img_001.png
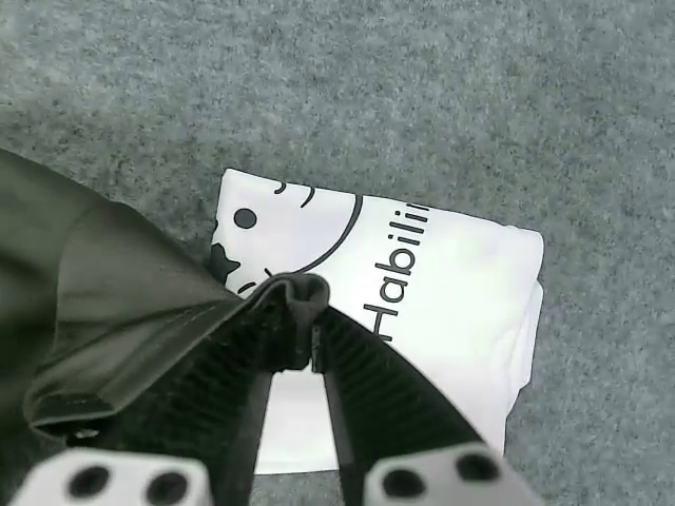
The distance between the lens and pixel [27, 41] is 0.218 meters.
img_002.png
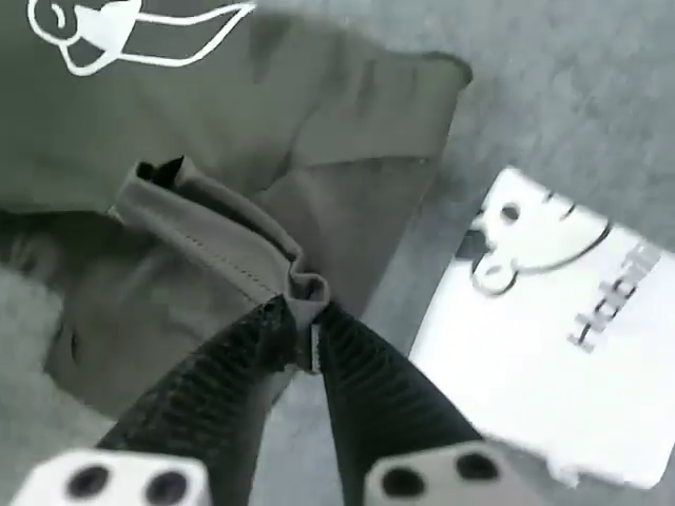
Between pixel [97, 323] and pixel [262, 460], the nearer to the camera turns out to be pixel [97, 323].
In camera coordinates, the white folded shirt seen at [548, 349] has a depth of 0.264 meters.
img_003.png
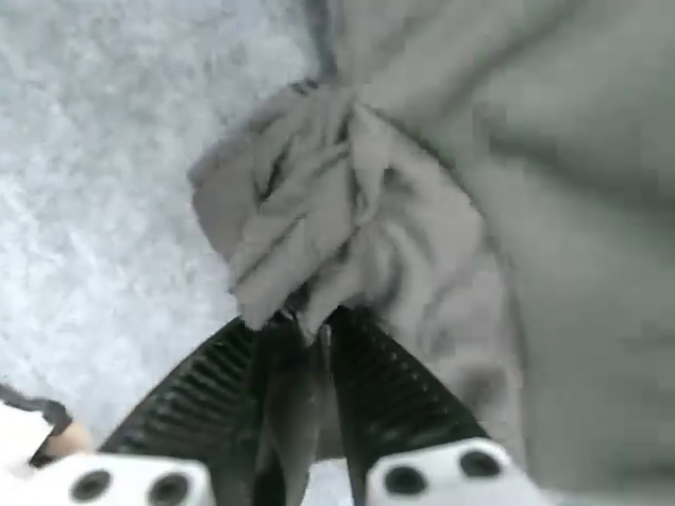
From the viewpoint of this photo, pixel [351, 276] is 0.118 meters away.
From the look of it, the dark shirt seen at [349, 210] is 0.108 meters from the camera.
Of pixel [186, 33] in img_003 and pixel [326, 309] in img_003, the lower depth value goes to pixel [186, 33] in img_003.
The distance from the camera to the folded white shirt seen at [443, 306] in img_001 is 0.239 meters.
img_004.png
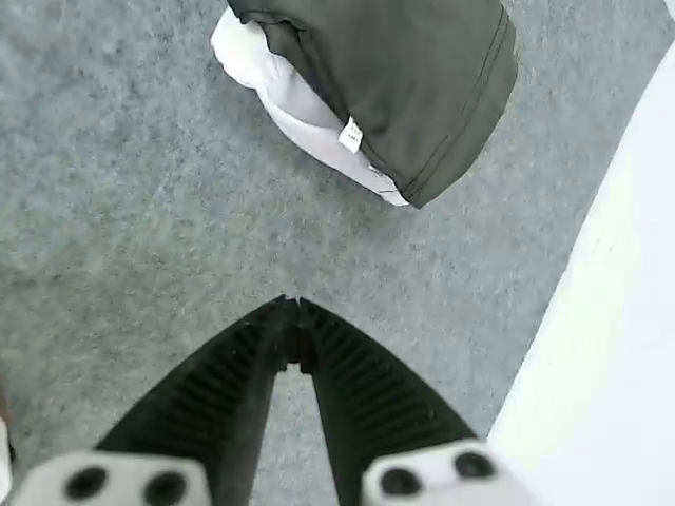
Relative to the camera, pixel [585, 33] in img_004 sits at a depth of 0.422 meters.
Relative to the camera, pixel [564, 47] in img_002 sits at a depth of 0.261 meters.
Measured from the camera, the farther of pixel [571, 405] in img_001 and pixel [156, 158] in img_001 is pixel [571, 405] in img_001.
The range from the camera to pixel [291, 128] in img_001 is 0.240 meters.
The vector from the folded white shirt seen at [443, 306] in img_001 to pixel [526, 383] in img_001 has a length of 0.063 meters.
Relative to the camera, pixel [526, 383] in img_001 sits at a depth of 0.251 meters.
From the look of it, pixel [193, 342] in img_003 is 0.150 meters from the camera.
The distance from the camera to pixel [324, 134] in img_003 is 0.103 meters.
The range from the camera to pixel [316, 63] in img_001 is 0.240 meters.
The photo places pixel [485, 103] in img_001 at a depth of 0.257 meters.
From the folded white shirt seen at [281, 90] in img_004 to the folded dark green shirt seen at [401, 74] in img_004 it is 0.062 meters.
